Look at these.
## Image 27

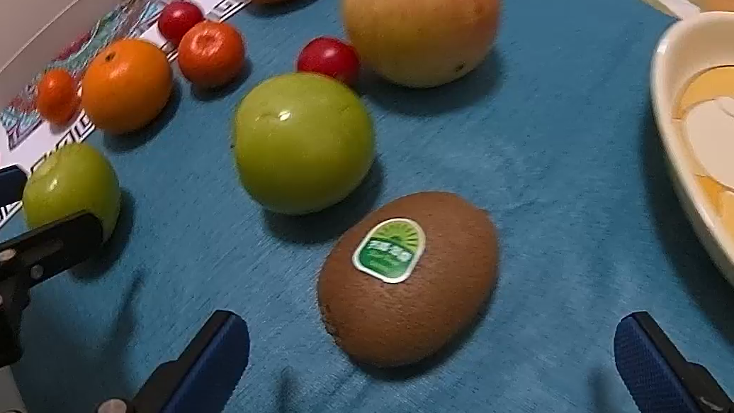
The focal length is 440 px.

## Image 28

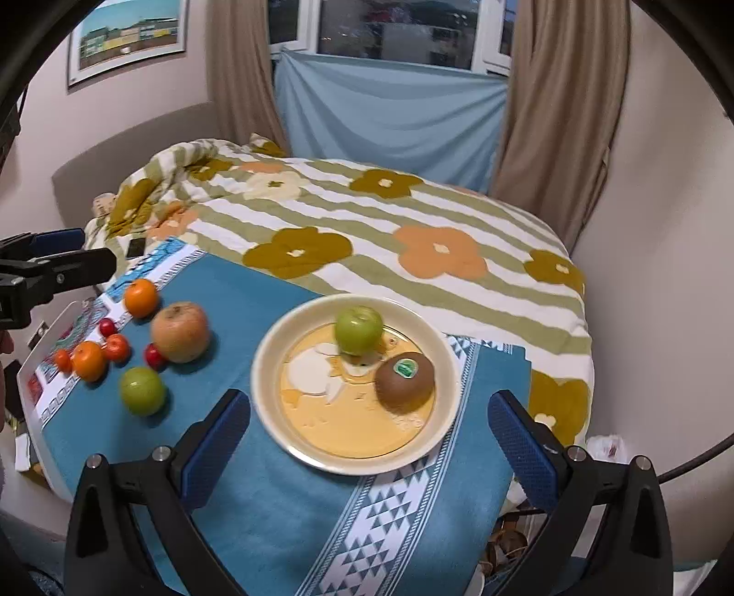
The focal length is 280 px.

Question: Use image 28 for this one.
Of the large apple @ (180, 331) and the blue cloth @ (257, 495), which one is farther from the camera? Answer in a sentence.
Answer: Of the pair the blue cloth @ (257, 495) and the large apple @ (180, 331), the one farther out is the large apple.

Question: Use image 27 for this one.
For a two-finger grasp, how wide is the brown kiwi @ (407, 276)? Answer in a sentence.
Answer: Side to side, the width of the brown kiwi @ (407, 276) is about 0.062 metres.

